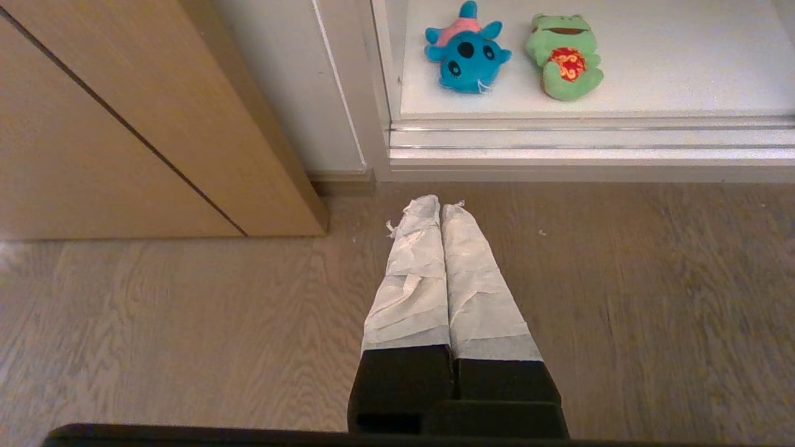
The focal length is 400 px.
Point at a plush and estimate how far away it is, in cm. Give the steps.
Position in the image: (464, 50)
Edge pixels: (440, 71), (501, 28)
Apparent span = √((501 − 440)² + (71 − 28)²) = 75 px
True span ≈ 15.5 cm
Depth = focal length × true span / apparent span = 400 × 15.5 / 75 = 82.7 cm
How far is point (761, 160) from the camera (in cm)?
74.4
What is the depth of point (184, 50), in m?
0.384
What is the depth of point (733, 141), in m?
0.752
